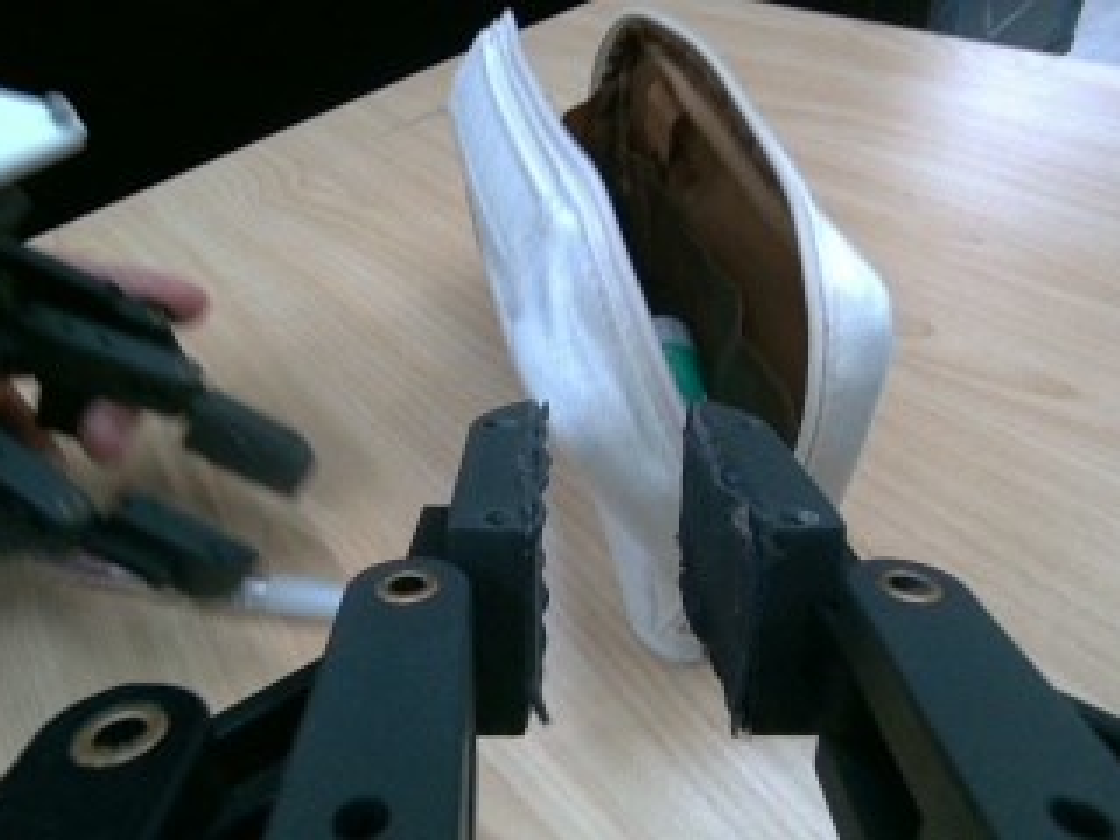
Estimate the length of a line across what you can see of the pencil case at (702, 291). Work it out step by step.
Physical size ≈ 6.9 cm
Edges: (518, 375), (834, 232)
Size in the image = √((834 − 518)² + (375 − 232)²) = 347 px
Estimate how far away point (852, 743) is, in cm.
7.1
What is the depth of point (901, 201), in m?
0.336
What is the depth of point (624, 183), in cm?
28.7
